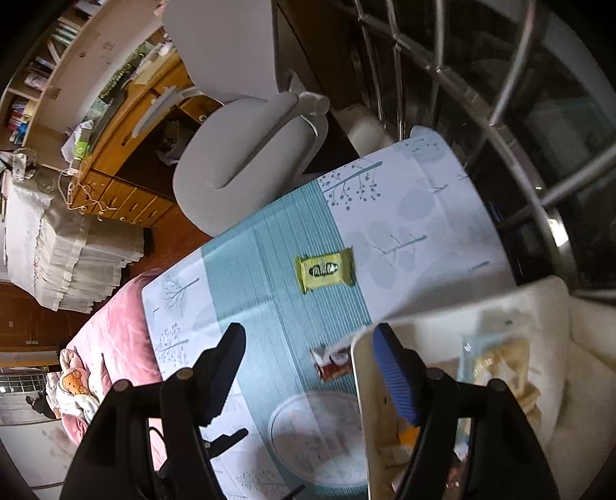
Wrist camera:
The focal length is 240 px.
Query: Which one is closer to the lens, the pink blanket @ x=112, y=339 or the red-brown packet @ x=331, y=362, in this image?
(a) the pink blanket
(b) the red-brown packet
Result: (b) the red-brown packet
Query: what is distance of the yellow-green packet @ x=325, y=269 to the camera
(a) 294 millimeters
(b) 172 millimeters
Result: (a) 294 millimeters
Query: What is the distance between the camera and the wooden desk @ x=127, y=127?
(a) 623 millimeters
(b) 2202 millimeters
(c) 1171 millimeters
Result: (a) 623 millimeters
